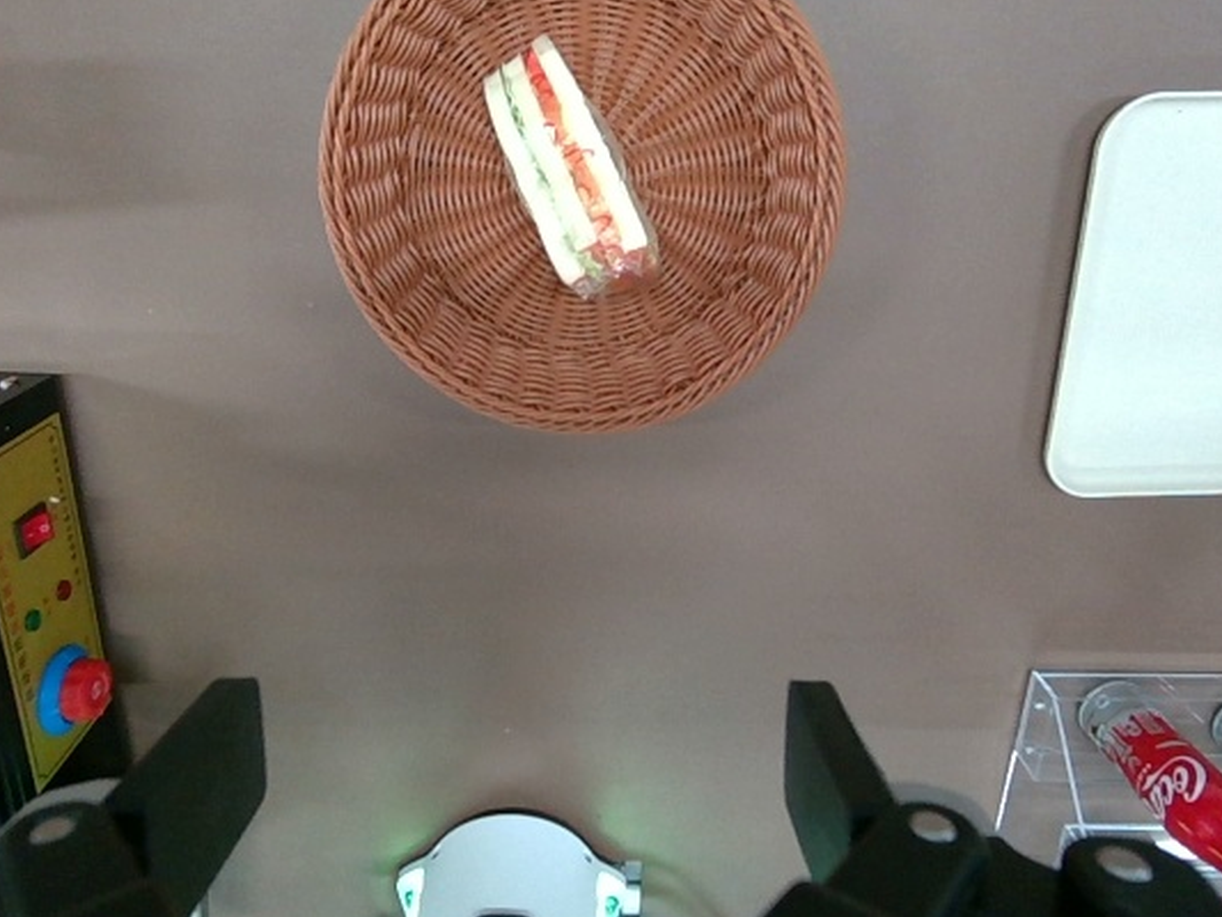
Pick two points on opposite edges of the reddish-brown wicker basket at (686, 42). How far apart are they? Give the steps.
Physical size ≈ 28.7 cm
Edge pixels: (322, 162), (842, 162)
Apparent size = 842 - 322 = 520 px
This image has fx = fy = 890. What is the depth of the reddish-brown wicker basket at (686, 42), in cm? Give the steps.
Depth = focal length · physical size / apparent size = 890 · 28.7 / 520 = 49.1 cm
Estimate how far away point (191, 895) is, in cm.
12.0
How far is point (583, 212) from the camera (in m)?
0.440
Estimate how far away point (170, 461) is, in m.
0.614
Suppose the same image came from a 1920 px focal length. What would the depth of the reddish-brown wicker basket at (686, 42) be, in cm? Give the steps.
Depth = focal length · physical size / apparent size = 1920 · 28.7 / 520 = 106.0 cm
